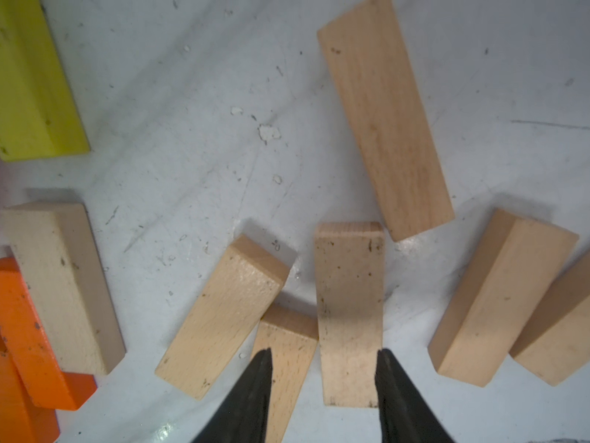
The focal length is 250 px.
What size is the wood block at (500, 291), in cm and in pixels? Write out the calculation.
True span ≈ 7.3 cm
Edges: (456, 378), (538, 221)
Span in the image = √((538 - 456)² + (378 - 221)²) = 177 px
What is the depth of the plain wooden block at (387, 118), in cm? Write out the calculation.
True span ≈ 2.5 cm
Edges: (352, 130), (423, 107)
Span in the image = √((423 - 352)² + (130 - 107)²) = 75 px
Depth = focal length × true span / span in the image = 250 × 2.5 / 75 = 8.3 cm
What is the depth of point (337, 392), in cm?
12.4
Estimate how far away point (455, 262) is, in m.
0.113
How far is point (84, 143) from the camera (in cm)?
11.0
